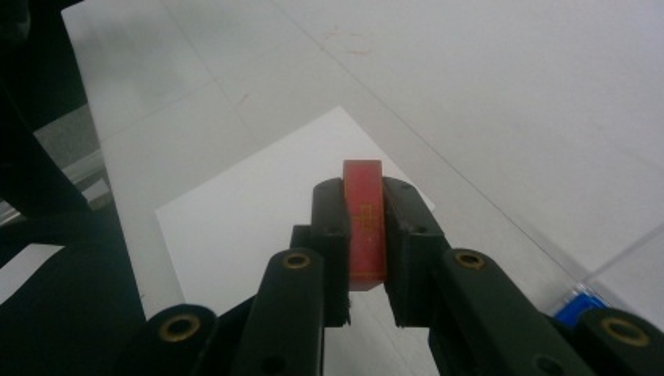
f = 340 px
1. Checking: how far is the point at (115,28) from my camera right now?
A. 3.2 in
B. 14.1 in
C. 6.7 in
B. 14.1 in
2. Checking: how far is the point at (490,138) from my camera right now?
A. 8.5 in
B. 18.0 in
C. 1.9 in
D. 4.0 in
A. 8.5 in
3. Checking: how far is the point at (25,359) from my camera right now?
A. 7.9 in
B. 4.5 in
A. 7.9 in
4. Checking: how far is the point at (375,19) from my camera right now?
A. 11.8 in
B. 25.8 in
A. 11.8 in
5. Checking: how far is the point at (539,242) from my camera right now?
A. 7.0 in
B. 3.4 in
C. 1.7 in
A. 7.0 in
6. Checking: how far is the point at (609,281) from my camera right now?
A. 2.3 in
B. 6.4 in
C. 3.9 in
B. 6.4 in
